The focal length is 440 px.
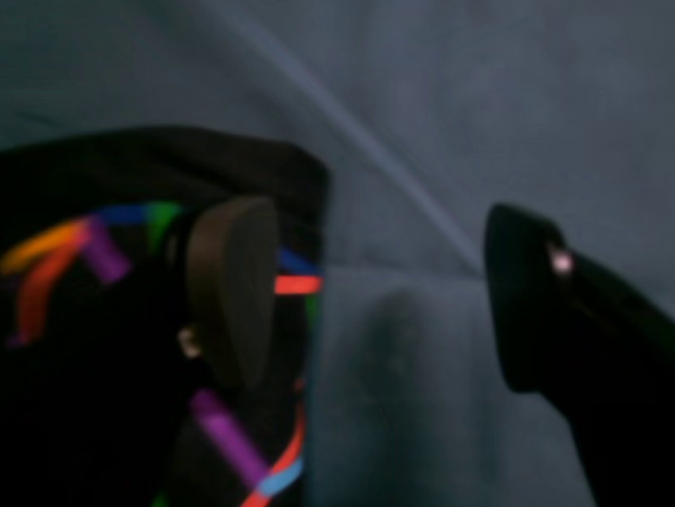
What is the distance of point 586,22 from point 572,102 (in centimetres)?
3.0

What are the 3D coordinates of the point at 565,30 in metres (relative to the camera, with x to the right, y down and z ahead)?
(0.082, -0.080, 0.151)

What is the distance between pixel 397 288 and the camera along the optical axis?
0.163 metres

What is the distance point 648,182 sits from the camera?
0.133m

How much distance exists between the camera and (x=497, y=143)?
15.5 centimetres

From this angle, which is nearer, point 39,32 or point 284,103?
point 284,103

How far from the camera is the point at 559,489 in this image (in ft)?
0.429

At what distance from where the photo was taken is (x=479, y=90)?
161 millimetres

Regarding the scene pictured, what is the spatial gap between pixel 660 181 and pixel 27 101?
1.024 feet

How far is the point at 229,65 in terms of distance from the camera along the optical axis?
0.210 metres

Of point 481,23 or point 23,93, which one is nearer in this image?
point 481,23

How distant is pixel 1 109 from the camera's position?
0.272m

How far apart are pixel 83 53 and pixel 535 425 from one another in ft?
0.926

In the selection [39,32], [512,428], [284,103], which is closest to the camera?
[512,428]

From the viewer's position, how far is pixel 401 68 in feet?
0.578

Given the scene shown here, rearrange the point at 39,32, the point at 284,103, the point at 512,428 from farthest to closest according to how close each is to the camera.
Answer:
the point at 39,32, the point at 284,103, the point at 512,428

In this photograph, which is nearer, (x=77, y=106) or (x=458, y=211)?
(x=458, y=211)

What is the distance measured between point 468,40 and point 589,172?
0.069 metres

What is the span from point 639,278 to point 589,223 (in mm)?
23

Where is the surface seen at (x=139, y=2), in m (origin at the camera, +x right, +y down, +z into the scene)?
(-0.102, -0.130, 0.240)

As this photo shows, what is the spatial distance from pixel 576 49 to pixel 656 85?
0.029 meters

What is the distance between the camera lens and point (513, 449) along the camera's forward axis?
0.137 meters

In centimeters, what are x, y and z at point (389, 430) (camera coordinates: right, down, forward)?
(1.9, 6.4, 15.9)
